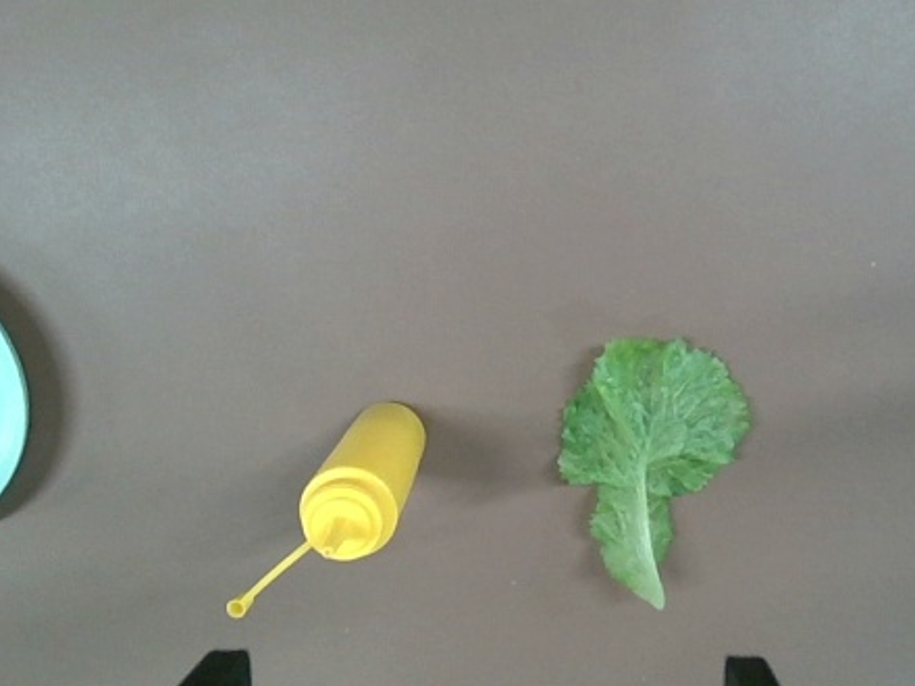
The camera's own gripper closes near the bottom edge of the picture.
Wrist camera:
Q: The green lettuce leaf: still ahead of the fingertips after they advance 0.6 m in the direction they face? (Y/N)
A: N.
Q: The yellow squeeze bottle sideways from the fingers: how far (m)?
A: Left: 0.079 m.
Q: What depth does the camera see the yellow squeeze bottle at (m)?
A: About 0.373 m.
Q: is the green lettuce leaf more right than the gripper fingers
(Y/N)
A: Y.
